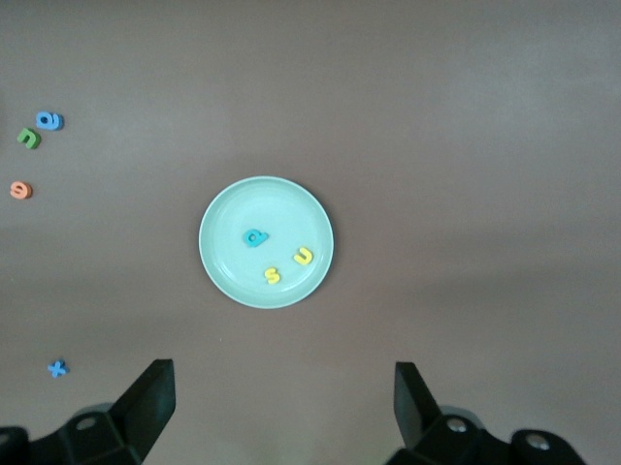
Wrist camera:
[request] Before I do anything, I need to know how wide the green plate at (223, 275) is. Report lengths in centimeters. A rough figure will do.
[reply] ~20 centimeters
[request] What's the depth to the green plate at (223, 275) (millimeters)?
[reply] ~579 millimeters
